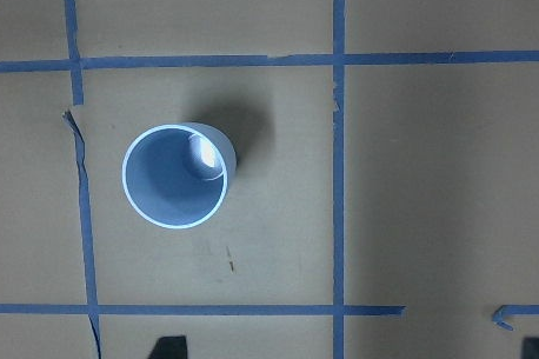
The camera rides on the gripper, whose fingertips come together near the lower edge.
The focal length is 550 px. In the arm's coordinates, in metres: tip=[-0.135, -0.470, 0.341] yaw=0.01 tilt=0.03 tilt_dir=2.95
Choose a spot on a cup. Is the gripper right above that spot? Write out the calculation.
Cup: pixel (178, 166)
Where the gripper would land: (335, 175)
Error right in the picture ≈ -0.143 m
Error up in the picture ≈ 0.013 m
Picture right, in the arm's axes = (cos(yaw), sin(yaw)) = (cos(0.01), sin(0.01)) = (1.000, 0.010)
Picture up, in the arm's axes = (-sin(yaw), cos(yaw)) = (-0.010, 1.000)
Move = error right · picture right + error up · picture up = -0.143 · (1.000, 0.010) + 0.013 · (-0.010, 1.000) = (-0.143, 0.012) m
New position = tip + move = (-0.135, -0.470) + (-0.143, 0.012) = (-0.278, -0.458) m
Distance to move = √((-0.143)² + 0.012²) = 0.144 m
Lined up (within 0.02 m)? 0.144 ≥ 0.02, so no
